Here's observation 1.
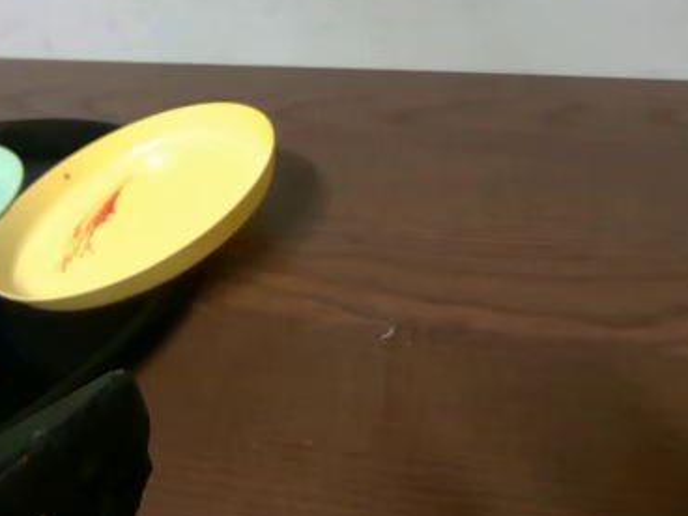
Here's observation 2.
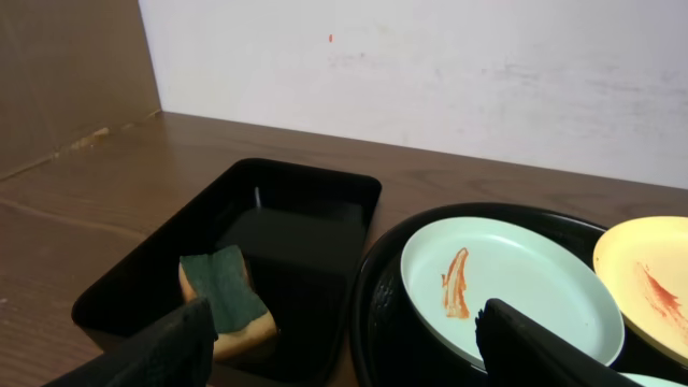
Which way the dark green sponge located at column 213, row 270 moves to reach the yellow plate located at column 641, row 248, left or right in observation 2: right.
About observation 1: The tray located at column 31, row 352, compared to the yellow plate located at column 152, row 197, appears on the left side in the image.
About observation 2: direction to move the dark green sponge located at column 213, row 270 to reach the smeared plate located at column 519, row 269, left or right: right
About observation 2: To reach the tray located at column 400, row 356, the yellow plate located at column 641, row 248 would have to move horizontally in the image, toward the left.
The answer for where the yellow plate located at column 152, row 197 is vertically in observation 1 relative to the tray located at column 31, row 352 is up.
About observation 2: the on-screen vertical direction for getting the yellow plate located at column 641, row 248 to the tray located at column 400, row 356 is down
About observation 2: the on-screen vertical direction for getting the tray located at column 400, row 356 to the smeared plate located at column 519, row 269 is up
